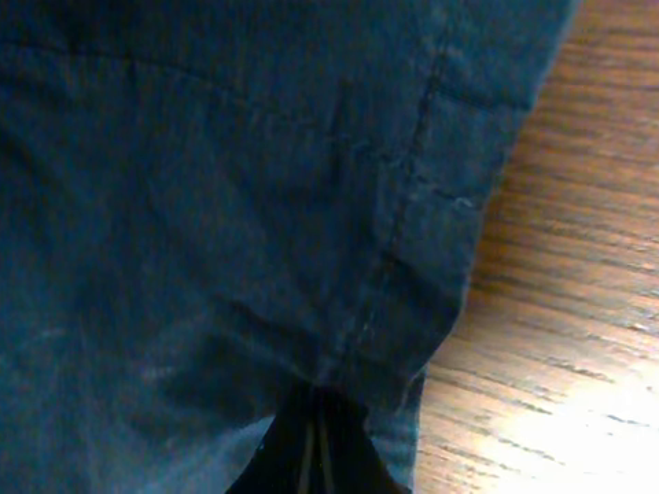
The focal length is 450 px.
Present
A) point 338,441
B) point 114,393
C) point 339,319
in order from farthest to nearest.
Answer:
point 114,393
point 339,319
point 338,441

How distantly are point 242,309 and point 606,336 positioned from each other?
70 millimetres

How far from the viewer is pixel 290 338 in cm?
9.6

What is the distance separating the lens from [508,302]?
0.083m

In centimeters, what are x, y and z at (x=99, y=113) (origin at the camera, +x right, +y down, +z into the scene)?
(-5.1, -3.0, 9.7)

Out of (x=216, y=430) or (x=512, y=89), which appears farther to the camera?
(x=216, y=430)

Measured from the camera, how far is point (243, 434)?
0.106 m

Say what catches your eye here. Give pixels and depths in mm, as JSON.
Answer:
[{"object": "hem", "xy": [339, 371], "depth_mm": 95}]

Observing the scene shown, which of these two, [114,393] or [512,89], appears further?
[114,393]

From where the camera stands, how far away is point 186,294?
10.1 centimetres

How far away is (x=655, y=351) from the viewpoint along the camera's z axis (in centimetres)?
7.7

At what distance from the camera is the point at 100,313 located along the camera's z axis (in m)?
0.110

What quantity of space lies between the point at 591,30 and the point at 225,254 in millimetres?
77

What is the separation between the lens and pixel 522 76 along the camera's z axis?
75 mm

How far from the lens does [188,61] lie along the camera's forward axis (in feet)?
0.293

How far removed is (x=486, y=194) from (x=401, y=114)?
2.1 cm

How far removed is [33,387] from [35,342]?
1.4 centimetres

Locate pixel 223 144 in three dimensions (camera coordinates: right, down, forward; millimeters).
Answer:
(-22, -21, 92)
